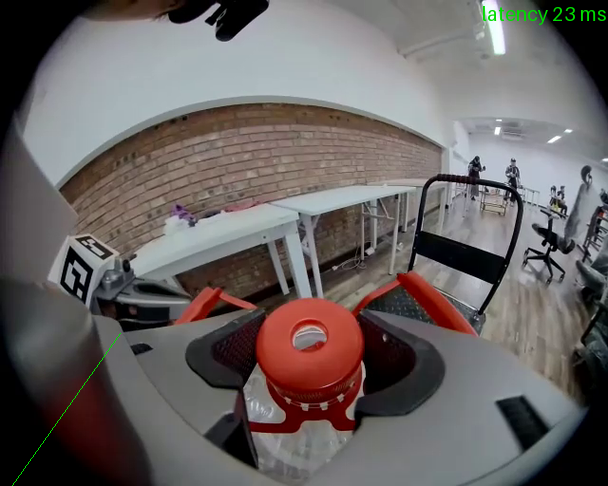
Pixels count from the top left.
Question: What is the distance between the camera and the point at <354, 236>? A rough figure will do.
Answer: Around 1.5 m.

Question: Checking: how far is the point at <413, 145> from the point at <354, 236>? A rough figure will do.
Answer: Around 1.7 m.

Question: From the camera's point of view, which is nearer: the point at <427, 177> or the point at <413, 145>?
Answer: The point at <413, 145>.

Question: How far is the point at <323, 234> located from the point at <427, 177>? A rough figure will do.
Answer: Around 2.5 m.

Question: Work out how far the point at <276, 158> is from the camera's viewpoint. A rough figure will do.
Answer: Around 0.9 m.

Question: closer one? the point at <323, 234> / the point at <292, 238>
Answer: The point at <292, 238>.

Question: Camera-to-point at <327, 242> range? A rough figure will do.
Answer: Around 1.3 m.

